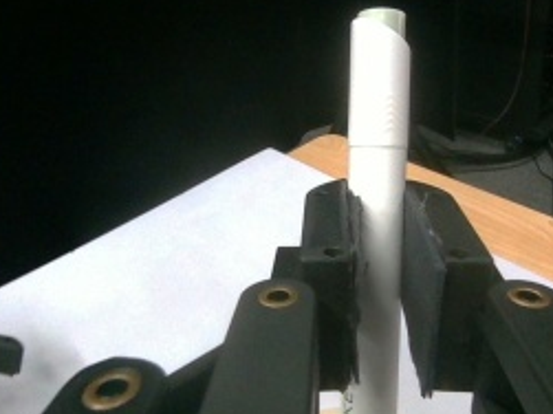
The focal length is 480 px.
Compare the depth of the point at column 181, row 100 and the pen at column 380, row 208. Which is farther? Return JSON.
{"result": "point at column 181, row 100"}
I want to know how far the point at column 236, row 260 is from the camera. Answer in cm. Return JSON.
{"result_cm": 43.8}
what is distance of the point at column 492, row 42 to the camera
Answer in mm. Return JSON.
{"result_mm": 1409}
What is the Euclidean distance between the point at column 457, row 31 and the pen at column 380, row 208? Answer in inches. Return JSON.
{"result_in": 61.5}
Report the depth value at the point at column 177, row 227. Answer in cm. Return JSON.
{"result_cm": 49.7}
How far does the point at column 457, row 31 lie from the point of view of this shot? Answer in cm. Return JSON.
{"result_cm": 144.5}
